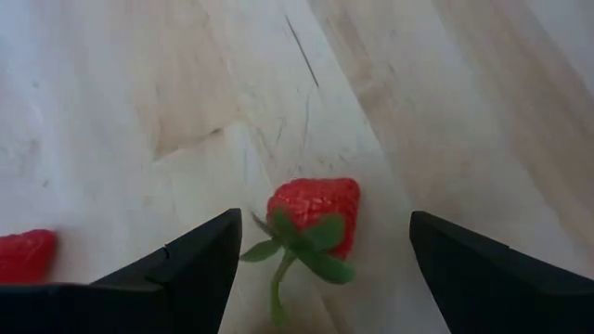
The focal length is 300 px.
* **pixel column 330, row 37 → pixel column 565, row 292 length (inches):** 4
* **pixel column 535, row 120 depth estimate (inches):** 4
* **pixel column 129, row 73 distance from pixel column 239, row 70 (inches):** 2
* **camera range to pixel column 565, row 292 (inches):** 2
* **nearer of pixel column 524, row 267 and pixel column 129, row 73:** pixel column 524, row 267
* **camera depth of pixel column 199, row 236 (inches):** 3
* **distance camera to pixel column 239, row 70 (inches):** 5
